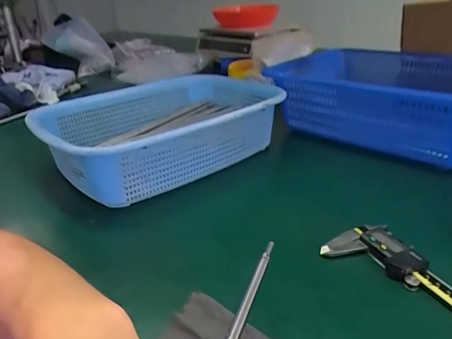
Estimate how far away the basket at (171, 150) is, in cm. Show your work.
Opposite edges: (43, 142), (286, 93)
Real size ≈ 36.3 cm
Size in the image = √((286 − 43)² + (142 − 93)²) = 248 px
Focal length ≈ 380 px
Distance from the camera = focal length × real size / size in the image = 380 × 36.3 / 248 = 55.6 cm
